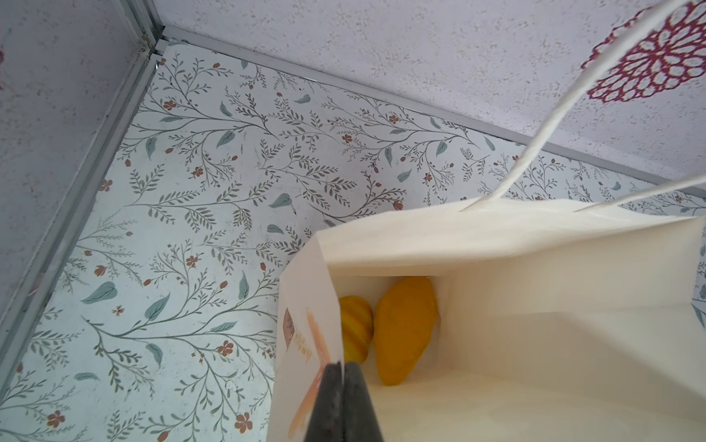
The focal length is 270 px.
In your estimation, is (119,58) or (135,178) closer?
(135,178)

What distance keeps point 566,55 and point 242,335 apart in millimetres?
582

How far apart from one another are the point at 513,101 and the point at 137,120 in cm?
60.4

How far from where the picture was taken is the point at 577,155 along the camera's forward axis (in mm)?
547

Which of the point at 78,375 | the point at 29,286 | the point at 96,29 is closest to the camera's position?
the point at 78,375

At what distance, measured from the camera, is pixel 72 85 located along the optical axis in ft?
1.11

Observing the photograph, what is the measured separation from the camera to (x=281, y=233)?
362mm

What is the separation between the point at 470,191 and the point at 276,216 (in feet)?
1.03

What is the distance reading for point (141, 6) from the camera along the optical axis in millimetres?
394

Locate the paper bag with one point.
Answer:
[522,243]

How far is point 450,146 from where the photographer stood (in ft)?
1.56

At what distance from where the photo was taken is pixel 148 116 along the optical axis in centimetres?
36.6

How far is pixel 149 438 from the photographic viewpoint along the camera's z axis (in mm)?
268

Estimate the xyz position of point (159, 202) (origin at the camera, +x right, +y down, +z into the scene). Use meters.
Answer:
(-0.248, -0.022, 0.337)

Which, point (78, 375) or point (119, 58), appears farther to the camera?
point (119, 58)

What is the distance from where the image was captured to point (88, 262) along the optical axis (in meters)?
0.30

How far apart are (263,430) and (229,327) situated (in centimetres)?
11.2

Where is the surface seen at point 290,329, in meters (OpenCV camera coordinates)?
(-0.037, 0.058, 0.153)
